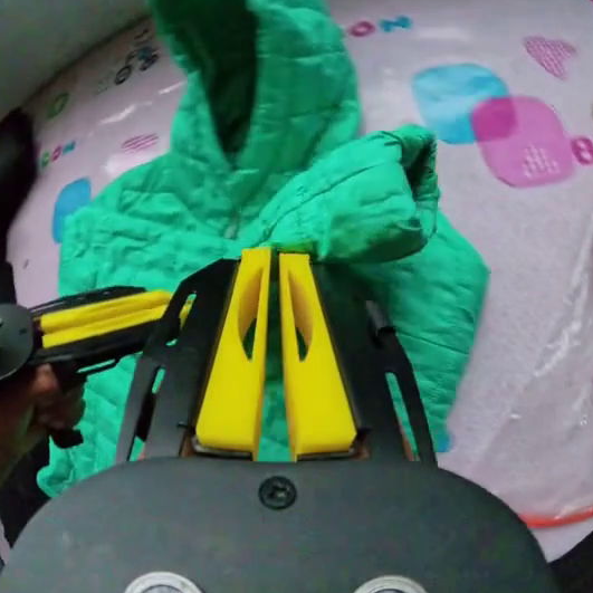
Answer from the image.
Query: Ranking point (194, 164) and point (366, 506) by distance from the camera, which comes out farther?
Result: point (194, 164)
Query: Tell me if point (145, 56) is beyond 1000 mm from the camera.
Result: no
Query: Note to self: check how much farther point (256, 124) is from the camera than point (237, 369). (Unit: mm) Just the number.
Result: 150
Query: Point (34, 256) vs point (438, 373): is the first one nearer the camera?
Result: no
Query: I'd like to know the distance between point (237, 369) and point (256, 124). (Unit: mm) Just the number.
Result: 216
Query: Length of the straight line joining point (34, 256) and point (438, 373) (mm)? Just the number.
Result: 627
